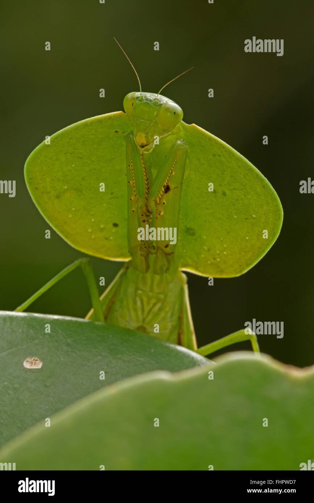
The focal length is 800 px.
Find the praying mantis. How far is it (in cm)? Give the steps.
Pixel: (152, 207)
Endpoints: (68, 127), (257, 346)
Size in the image = √((257 - 68)² + (346 - 127)²) = 289 px
Physical size ≈ 4.2 cm
Depth = focal length · physical size / size in the image = 800 · 4.2 / 289 = 11.6 cm
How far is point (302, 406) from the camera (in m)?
0.064
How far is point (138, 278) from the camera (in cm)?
13.3
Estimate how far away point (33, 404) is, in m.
0.083
